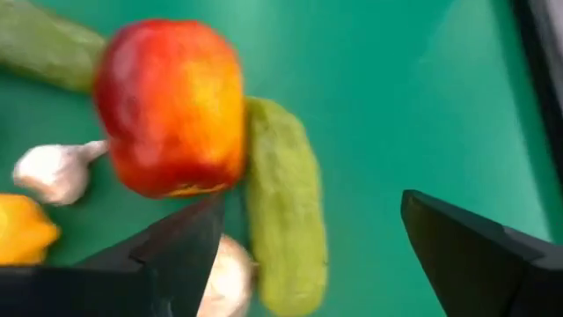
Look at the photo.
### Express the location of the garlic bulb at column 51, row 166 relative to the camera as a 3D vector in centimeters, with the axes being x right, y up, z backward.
(-11.3, -0.4, -14.1)

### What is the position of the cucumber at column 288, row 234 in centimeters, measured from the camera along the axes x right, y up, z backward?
(0.4, -4.1, -15.6)

